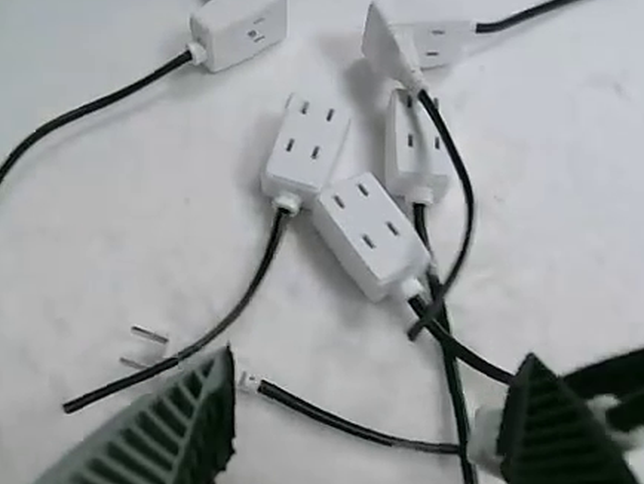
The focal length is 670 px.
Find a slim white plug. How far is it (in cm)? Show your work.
Pixel: (416, 158)
Opposite edges: (386, 146), (442, 146)
Size in the image = 442 - 386 = 56 px
Real size ~ 2.4 cm
Depth = focal length * real size / size in the image = 670 * 2.4 / 56 = 28.7 cm
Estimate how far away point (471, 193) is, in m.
0.28
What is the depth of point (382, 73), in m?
0.29
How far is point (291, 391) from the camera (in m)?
0.24
